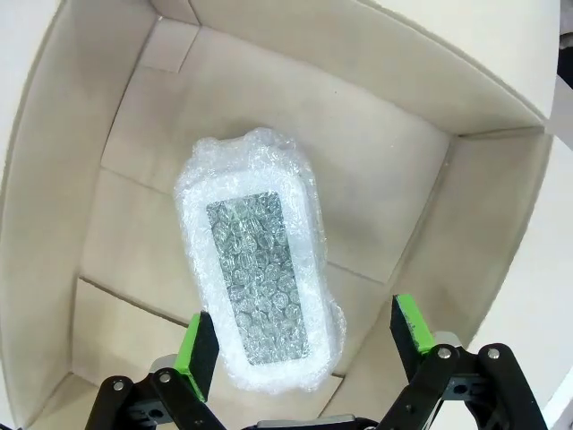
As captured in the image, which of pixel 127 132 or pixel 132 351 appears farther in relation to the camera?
pixel 132 351

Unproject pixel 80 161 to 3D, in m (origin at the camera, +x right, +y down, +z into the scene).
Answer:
(-0.142, -0.039, 0.191)

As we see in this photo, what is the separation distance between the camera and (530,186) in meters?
0.13

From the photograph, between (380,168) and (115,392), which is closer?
(115,392)

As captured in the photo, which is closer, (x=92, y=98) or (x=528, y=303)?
(x=528, y=303)

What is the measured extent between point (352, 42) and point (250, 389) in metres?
0.22

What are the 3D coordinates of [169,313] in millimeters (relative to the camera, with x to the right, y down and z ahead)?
(-93, 78, 243)

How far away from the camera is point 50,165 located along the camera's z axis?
15.8 centimetres

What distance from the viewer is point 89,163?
20.5 cm

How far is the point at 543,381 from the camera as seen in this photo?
0.14m

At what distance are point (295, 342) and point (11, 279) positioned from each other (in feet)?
0.61

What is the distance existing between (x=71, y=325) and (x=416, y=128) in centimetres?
34.3

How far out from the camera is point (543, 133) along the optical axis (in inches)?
4.89

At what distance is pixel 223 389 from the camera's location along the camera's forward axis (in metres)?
0.26

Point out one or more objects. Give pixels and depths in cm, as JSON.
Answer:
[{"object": "cardboard box", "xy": [358, 54], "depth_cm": 16.1}]

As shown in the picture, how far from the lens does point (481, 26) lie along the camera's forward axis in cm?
10.8

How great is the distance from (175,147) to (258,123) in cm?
6.1

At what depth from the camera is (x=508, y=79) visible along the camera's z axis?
0.11m
